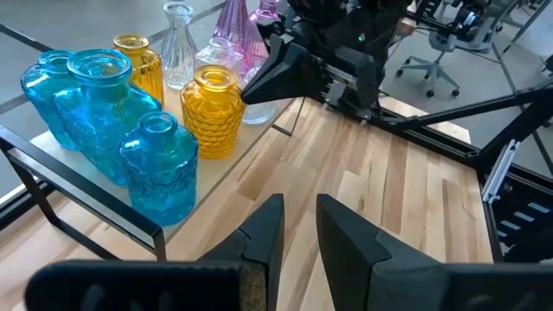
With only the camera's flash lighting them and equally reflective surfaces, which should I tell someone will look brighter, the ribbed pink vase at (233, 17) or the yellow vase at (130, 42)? the yellow vase
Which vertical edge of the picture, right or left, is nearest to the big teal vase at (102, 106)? left
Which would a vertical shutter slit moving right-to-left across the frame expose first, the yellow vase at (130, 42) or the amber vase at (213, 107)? the amber vase
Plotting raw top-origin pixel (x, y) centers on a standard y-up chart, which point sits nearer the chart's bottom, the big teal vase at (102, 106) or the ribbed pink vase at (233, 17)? the ribbed pink vase
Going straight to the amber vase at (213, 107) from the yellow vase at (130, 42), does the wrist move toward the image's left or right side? right
